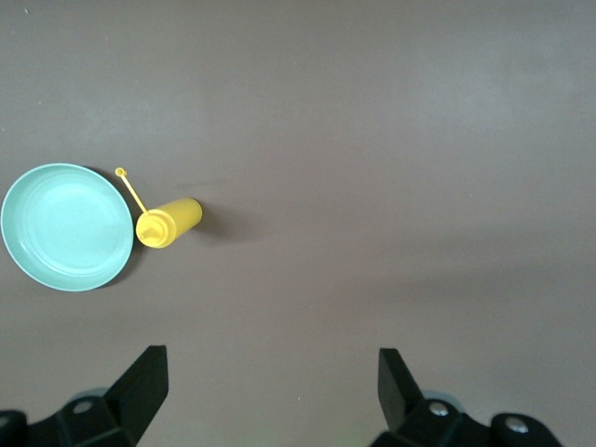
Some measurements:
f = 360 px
The depth of the surface at (x=164, y=380) is 14.9 centimeters.
Relative to the camera, the surface at (x=6, y=237) sits at a depth of 54.6 centimeters.
Seen from the camera, the surface at (x=122, y=146) lies at a depth of 54.9 centimeters.
As the crow flies, the surface at (x=6, y=237) to the surface at (x=381, y=384) is 62.9 centimeters.
The front-to-back separation from the surface at (x=381, y=384) back to the surface at (x=416, y=72) is 39.7 centimeters.
